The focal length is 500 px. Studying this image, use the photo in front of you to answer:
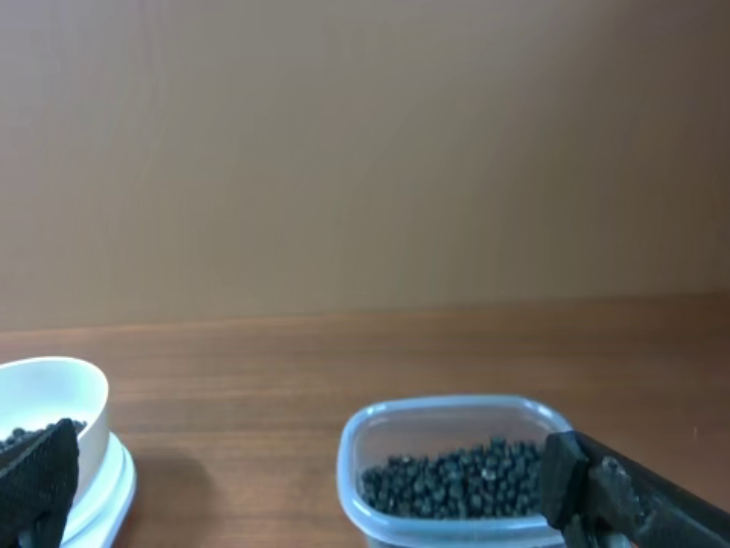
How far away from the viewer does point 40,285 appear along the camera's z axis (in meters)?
0.642

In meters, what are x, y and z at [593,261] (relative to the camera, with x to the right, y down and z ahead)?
(0.290, -0.017, 0.658)

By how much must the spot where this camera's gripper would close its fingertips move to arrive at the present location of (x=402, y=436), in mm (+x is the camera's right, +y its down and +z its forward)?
(37, 88, 284)

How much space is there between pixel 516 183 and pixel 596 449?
1.840ft

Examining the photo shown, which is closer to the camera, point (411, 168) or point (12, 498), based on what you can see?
point (12, 498)

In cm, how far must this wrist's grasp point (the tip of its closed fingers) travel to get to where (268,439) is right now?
38.3

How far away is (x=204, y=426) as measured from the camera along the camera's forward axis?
46.8 cm

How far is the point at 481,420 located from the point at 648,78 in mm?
439

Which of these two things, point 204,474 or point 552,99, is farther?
point 552,99

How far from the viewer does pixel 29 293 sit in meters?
0.645

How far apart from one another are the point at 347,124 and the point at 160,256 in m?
0.298

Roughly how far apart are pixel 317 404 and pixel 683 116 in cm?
51.9

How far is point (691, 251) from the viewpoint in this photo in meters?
0.656

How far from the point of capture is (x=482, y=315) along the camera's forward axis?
0.647m

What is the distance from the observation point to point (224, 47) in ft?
1.760

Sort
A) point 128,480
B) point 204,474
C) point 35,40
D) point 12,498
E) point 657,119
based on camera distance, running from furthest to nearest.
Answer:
point 657,119 > point 35,40 > point 204,474 > point 128,480 > point 12,498

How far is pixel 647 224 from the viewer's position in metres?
0.640

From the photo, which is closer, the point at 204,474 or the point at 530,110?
the point at 204,474

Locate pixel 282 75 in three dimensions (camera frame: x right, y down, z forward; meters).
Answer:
(-0.094, -0.225, 0.550)

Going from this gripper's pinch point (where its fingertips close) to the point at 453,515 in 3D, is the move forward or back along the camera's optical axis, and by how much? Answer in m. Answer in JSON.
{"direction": "forward", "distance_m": 0.251}

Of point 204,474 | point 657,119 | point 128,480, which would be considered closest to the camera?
point 128,480

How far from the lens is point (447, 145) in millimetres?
590

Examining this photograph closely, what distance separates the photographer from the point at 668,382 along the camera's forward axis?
1.677ft

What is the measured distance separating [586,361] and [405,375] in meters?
0.193

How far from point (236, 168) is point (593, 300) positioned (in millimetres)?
490

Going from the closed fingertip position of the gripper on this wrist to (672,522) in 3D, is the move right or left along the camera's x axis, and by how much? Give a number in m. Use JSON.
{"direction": "right", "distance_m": 0.050}

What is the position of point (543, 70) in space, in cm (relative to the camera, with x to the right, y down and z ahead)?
(19.6, -22.4, 56.2)
